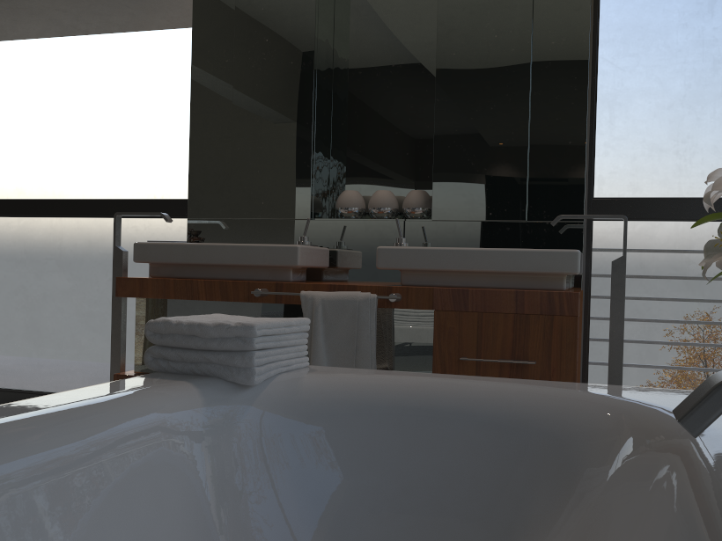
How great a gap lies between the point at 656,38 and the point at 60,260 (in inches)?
190

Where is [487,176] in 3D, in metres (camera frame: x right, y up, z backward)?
(0.52, 0.39, -3.22)

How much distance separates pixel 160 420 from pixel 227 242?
2.11m

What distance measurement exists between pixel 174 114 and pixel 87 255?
52.7 inches

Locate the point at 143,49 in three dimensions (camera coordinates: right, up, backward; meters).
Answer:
(-1.76, 1.79, -6.40)

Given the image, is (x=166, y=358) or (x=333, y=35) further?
(x=333, y=35)

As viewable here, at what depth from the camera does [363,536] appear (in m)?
1.71

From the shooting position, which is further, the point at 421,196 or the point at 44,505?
the point at 421,196

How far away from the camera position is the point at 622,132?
543 cm

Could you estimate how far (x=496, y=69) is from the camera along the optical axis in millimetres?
3216

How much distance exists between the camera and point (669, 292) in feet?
17.2

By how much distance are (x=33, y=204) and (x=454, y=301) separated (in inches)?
94.3

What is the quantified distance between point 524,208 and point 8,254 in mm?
5023

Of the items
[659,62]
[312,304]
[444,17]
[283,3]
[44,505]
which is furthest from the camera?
[659,62]

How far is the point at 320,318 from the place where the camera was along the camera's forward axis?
286cm

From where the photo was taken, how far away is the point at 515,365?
8.98 ft

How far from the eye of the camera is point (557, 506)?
158 centimetres

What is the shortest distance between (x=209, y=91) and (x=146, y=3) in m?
6.36

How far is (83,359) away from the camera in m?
6.36

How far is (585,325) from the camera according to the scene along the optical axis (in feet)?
10.3

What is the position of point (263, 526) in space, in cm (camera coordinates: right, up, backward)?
(-21, -54, -165)

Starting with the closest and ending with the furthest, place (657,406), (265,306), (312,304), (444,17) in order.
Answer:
(657,406), (312,304), (265,306), (444,17)

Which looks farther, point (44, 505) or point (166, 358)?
point (166, 358)
